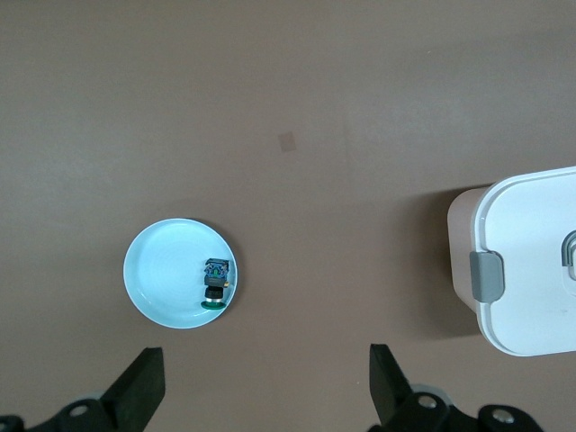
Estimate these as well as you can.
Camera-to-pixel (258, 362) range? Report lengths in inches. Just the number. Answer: 23.7
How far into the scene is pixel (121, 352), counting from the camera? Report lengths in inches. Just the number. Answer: 23.6
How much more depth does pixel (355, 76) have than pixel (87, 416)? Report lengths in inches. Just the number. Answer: 17.5
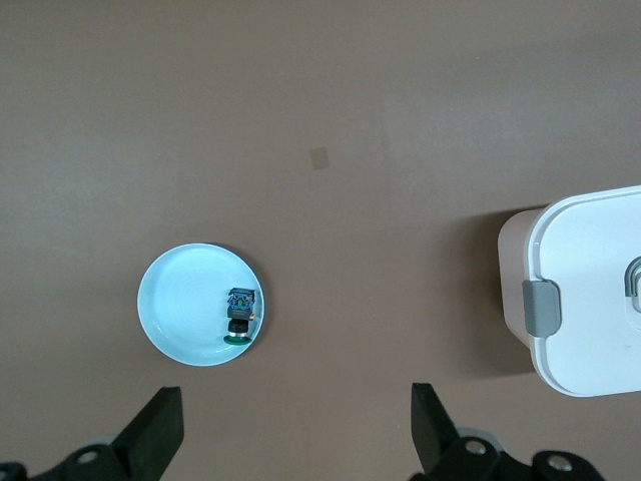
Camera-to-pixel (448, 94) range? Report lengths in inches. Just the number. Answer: 21.5
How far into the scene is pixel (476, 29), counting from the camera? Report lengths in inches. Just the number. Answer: 21.1
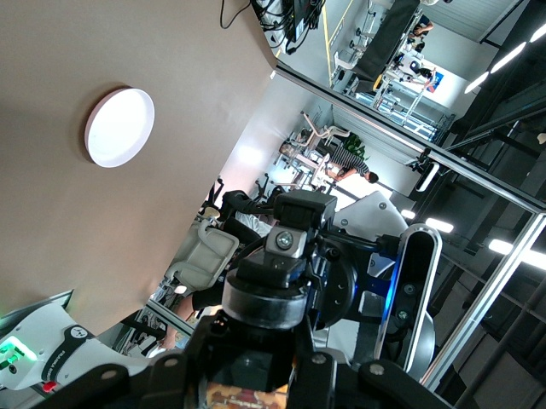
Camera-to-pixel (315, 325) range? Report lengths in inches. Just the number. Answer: 8.1
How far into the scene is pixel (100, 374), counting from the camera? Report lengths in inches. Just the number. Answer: 4.2
